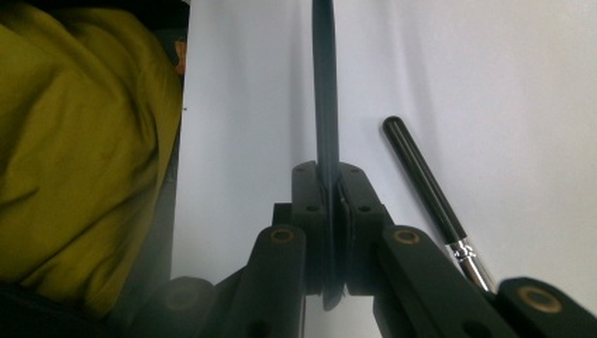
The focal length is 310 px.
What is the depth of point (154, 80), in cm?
28.3
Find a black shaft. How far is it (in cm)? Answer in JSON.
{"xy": [428, 188], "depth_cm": 16.0}
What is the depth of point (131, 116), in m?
0.265
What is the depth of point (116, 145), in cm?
25.2
